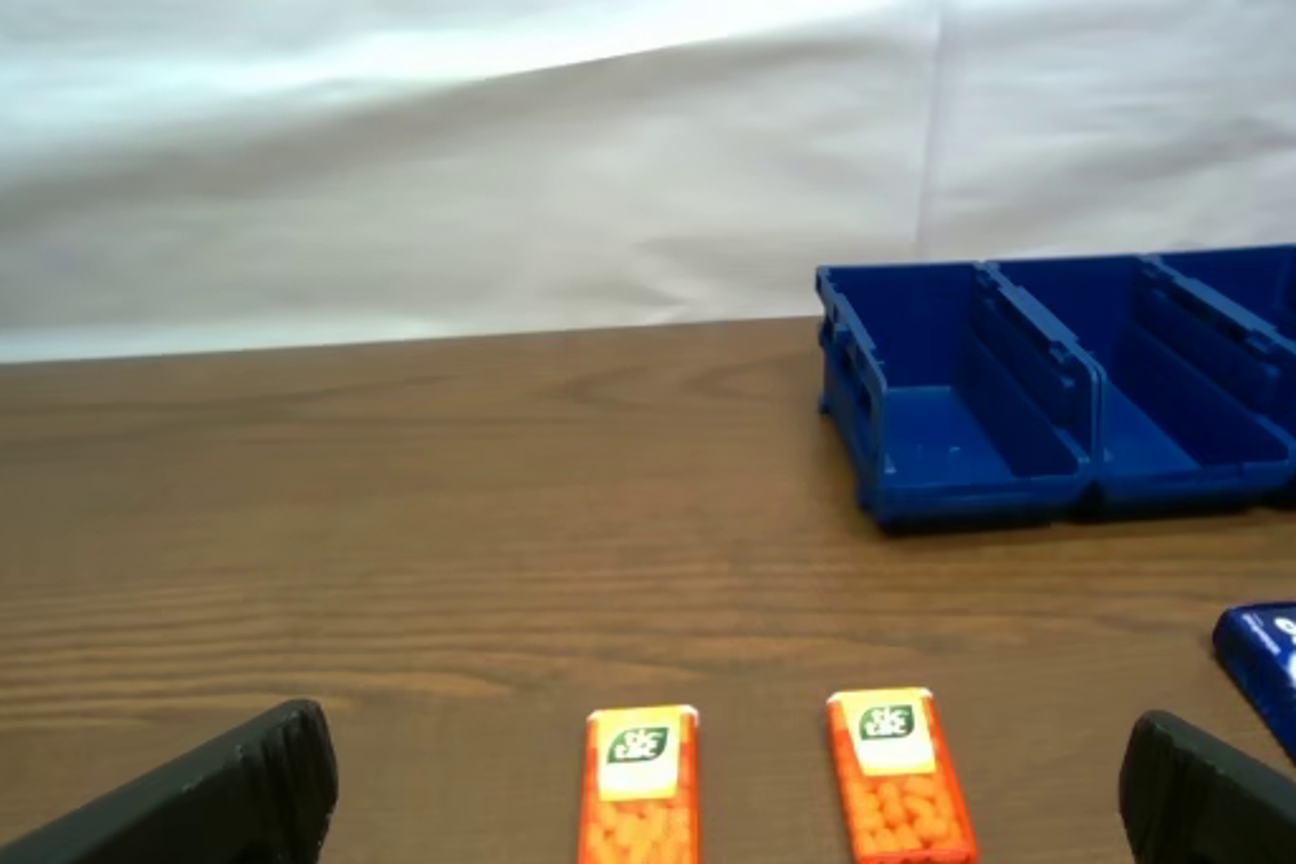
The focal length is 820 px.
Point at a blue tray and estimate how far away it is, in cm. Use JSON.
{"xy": [1178, 337], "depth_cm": 44.7}
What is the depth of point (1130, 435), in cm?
46.0
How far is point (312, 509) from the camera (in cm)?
42.7
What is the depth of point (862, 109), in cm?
54.5
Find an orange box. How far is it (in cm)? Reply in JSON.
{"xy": [893, 759], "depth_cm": 27.3}
